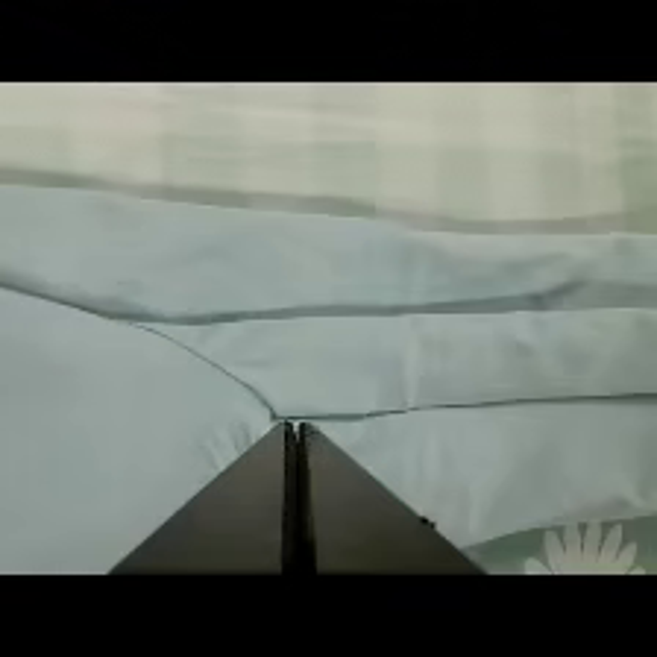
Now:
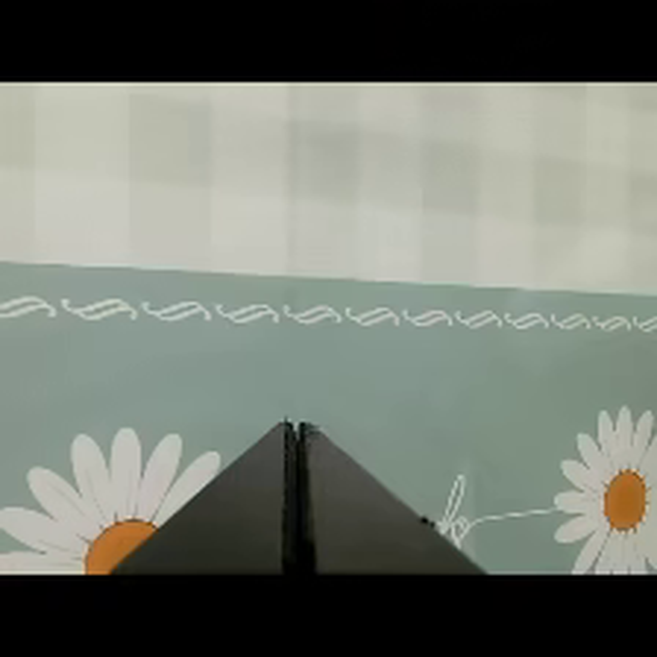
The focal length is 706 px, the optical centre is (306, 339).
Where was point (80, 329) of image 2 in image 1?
out of view
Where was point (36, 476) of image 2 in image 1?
out of view
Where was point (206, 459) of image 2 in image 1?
out of view
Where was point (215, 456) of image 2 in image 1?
out of view
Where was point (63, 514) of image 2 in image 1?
out of view
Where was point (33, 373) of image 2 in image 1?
out of view
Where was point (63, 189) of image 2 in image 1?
out of view
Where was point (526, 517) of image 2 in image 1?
out of view
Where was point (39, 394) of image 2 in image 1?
out of view
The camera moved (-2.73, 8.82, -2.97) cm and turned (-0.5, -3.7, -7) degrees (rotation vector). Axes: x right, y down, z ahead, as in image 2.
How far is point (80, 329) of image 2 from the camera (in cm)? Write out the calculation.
In image 1: out of view, so can't triangulate
Depth: about 30.7 cm
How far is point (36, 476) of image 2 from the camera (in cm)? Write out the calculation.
In image 1: out of view, so can't triangulate
Depth: about 29.9 cm
